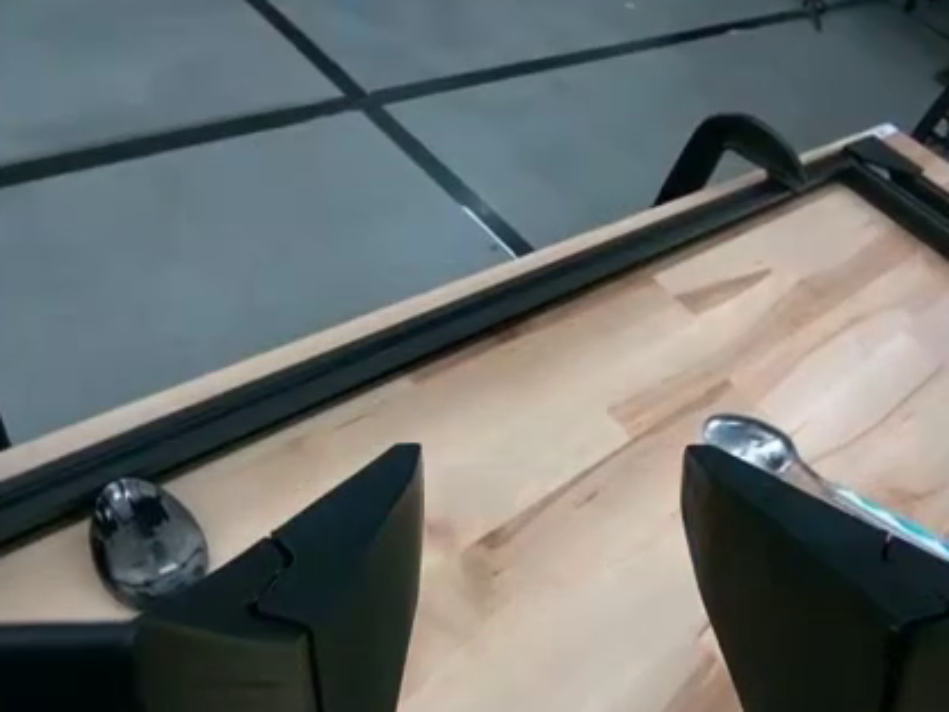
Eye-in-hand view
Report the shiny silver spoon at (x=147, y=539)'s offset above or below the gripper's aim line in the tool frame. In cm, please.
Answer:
You'd move 10.5 cm down.
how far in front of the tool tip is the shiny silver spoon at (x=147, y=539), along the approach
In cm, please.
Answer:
Around 13.7 cm forward.
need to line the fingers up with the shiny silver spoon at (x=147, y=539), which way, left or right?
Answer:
Confirmed: left.
